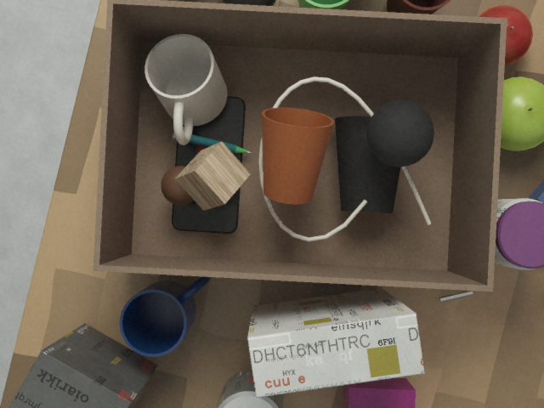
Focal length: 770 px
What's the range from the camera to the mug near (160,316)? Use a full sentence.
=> The image puts the mug near (160,316) at a depth of 0.895 meters.
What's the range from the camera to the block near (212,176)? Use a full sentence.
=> The image puts the block near (212,176) at a depth of 0.780 meters.
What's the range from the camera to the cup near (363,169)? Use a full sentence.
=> The image puts the cup near (363,169) at a depth of 0.823 meters.
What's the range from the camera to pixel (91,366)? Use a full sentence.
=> The image puts pixel (91,366) at a depth of 0.762 meters.
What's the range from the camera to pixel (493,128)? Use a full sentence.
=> The image puts pixel (493,128) at a depth of 0.736 meters.
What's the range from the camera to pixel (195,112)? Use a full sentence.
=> The image puts pixel (195,112) at a depth of 0.833 meters.
